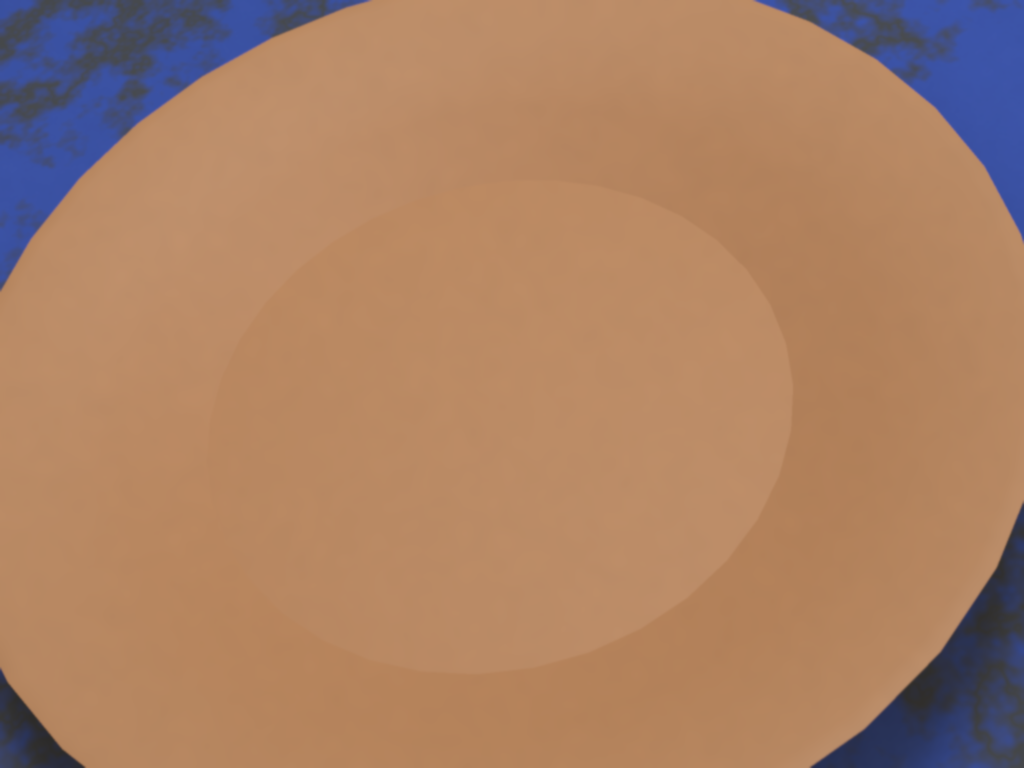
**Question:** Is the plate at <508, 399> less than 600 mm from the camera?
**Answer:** Yes

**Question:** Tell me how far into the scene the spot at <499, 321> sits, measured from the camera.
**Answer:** 307 mm.

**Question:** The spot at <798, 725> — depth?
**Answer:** I'd estimate 238 mm.

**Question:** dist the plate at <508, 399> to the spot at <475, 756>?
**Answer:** About 69 mm.

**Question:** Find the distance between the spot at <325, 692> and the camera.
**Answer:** The depth is 266 mm.

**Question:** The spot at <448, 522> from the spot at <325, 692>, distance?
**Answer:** Just about 36 mm.

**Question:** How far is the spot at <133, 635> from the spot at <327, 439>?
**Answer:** Somewhere around 49 mm.

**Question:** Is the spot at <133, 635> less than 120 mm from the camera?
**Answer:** No

